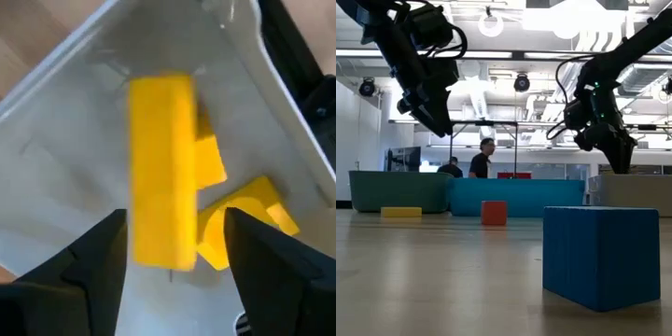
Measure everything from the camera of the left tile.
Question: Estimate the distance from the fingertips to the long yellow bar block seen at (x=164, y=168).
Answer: It's 3.6 centimeters.

